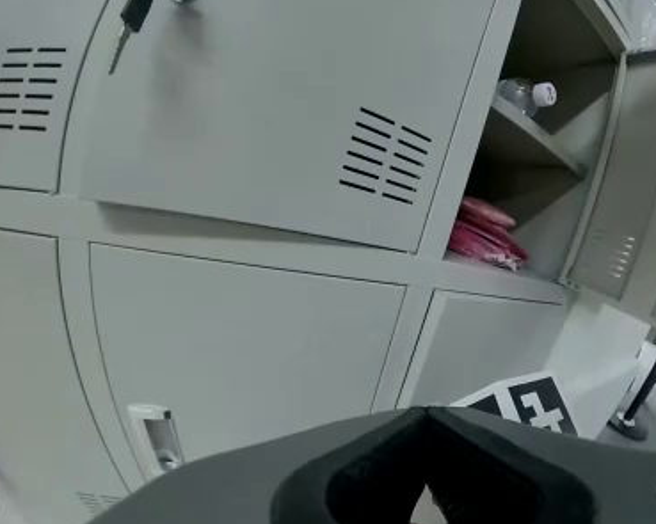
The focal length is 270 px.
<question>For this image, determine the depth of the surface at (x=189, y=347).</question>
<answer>22.1 centimeters</answer>
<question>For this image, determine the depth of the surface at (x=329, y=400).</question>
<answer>26.6 centimeters</answer>
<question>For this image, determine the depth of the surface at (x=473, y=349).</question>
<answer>29.0 centimeters</answer>
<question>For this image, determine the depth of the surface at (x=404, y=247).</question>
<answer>23.1 centimeters</answer>
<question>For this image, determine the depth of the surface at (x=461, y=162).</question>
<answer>21.6 centimeters</answer>
